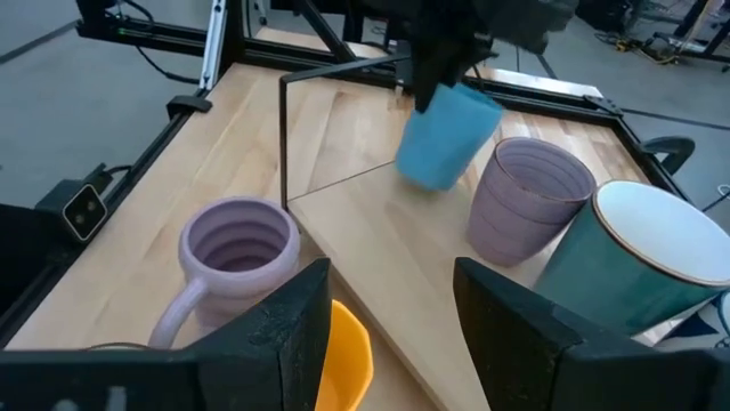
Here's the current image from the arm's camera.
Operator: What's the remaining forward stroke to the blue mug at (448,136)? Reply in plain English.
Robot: Approx. 26.4 centimetres.
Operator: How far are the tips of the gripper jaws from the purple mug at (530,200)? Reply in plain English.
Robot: Looks like 22.3 centimetres.
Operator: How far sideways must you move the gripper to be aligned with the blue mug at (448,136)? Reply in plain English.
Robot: 7.2 centimetres to the right, roughly.
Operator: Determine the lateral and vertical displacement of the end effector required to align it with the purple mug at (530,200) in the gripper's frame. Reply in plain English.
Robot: Move 12.3 centimetres to the right and 4.2 centimetres down.
